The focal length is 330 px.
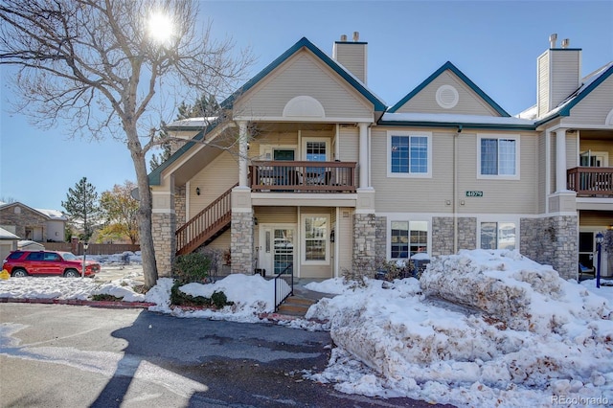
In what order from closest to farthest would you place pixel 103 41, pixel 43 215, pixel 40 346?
1. pixel 40 346
2. pixel 103 41
3. pixel 43 215

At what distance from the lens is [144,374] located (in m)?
5.54

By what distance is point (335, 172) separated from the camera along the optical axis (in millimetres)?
12977

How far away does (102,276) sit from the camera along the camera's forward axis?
1784 cm

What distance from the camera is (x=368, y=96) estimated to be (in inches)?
503

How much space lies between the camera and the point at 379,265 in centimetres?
1386

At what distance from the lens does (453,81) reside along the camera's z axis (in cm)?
1555

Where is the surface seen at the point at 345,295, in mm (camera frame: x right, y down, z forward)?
(1187, 2798, 10219)

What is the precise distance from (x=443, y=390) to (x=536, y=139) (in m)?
13.8

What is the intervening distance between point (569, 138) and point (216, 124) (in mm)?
14616

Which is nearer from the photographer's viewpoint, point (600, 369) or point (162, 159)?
point (600, 369)

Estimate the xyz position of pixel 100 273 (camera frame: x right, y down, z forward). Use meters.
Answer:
(-11.86, 3.99, 19.19)

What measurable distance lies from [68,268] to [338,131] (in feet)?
51.2

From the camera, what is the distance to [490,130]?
1441 cm

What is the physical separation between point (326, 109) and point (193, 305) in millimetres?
8419

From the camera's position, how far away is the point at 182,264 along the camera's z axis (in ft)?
36.2

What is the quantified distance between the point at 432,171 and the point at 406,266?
14.3 feet

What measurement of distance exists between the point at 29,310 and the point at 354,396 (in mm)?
10009

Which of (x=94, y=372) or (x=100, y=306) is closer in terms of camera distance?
(x=94, y=372)

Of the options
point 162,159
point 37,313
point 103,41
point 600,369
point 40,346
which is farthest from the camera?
point 162,159

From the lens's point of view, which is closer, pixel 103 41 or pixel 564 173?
pixel 103 41

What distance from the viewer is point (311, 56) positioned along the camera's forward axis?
1305cm

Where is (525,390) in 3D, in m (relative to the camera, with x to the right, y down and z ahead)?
(3.17, 2.70, 4.84)
